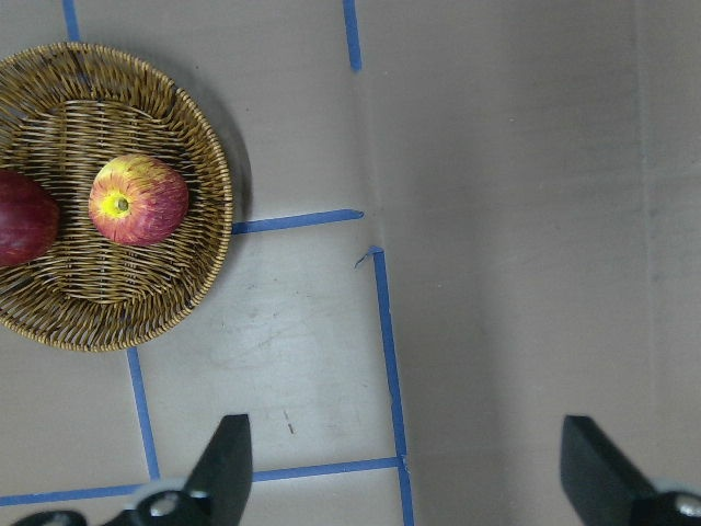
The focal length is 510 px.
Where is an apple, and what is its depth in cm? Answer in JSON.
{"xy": [137, 207], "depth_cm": 39.0}
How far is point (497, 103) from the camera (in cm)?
43.2
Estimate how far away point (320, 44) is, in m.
0.428
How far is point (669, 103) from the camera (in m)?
0.430
